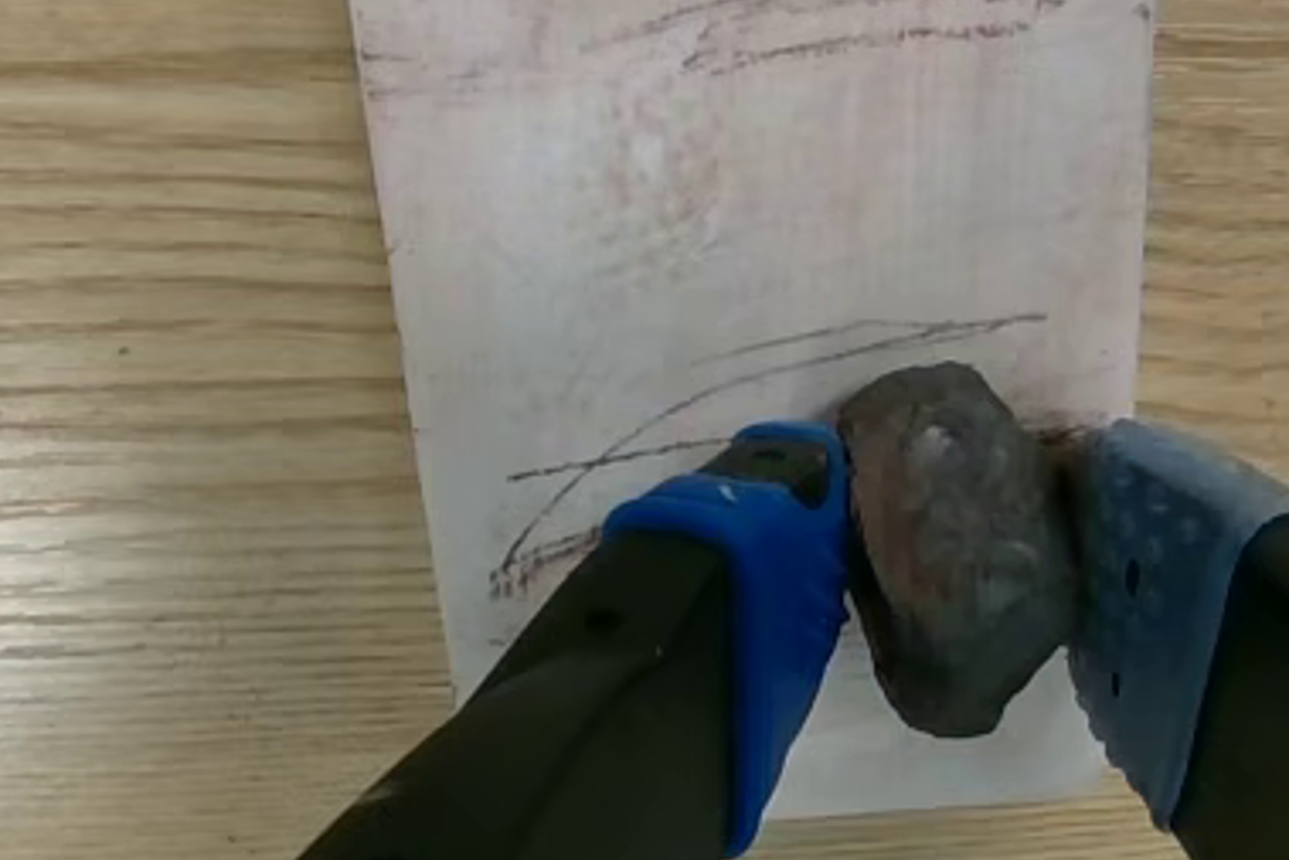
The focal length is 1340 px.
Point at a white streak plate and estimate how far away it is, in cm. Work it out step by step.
Pixel: (749, 86)
Edge pixels: (379, 163), (1147, 163)
Size in the image = 1147 - 379 = 768 px
Actual size ≈ 5.8 cm
Distance from the camera = focal length * actual size / size in the image = 1340 * 5.8 / 768 = 10.1 cm
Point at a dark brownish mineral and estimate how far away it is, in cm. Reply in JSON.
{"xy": [947, 542], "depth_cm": 11.6}
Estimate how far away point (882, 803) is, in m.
0.13
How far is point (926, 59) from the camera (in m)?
0.10
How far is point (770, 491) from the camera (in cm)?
11.2
